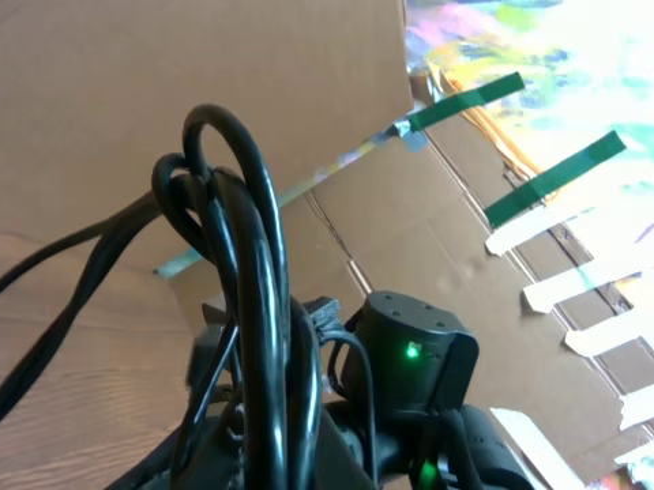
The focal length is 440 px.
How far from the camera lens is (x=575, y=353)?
0.933 meters

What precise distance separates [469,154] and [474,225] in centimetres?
17.1

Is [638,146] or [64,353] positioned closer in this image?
[64,353]

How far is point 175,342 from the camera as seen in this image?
3.289 ft

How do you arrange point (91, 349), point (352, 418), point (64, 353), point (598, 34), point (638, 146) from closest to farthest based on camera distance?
1. point (352, 418)
2. point (64, 353)
3. point (91, 349)
4. point (638, 146)
5. point (598, 34)

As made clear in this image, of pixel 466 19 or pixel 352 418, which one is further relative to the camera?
pixel 466 19

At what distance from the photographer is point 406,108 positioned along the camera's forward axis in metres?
1.050

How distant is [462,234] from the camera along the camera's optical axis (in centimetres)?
102.8

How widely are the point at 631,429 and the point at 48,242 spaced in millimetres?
1148

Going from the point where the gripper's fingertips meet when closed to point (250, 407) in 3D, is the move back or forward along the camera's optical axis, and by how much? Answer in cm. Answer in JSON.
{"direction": "back", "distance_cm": 2.5}

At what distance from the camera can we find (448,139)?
1.083 metres

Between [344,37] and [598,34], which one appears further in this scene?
[598,34]

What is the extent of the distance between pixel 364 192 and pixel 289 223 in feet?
0.663

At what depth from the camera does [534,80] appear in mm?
1078

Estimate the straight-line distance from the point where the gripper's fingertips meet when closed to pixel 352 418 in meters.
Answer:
0.193

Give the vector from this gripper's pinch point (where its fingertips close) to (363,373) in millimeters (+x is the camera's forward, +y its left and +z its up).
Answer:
(172, -31, -43)

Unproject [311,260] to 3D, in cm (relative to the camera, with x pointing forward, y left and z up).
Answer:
(109.0, 4.1, -3.8)

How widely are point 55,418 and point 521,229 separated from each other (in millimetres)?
946

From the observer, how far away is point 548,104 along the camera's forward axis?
1.058m

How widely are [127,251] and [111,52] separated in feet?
1.709

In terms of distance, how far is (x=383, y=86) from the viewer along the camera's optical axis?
91.9 centimetres

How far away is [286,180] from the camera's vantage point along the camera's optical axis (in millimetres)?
1048

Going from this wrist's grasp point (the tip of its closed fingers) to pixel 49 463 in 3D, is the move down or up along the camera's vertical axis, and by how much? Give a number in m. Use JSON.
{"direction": "down", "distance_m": 0.249}

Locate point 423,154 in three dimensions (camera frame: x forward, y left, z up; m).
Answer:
(1.088, -0.227, 0.217)

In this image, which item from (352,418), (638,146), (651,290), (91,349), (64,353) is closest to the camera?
(352,418)

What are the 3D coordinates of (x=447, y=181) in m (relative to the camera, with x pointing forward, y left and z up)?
(1.061, -0.277, 0.147)

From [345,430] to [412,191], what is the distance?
34.08 inches
